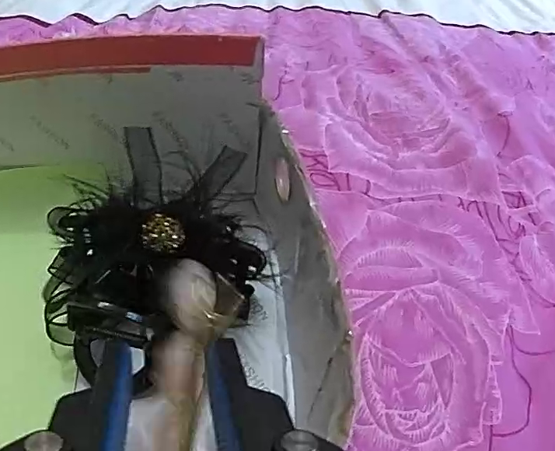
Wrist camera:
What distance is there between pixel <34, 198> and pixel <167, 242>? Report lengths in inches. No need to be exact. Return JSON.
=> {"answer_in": 4}
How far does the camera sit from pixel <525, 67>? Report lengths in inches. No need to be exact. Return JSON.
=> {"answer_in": 15}
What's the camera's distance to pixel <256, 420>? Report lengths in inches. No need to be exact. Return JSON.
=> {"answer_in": 3}
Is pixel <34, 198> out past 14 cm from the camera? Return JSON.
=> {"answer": true}
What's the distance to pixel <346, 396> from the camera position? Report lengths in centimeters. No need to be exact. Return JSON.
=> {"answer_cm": 10}
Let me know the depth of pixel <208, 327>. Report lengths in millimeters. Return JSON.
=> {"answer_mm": 141}
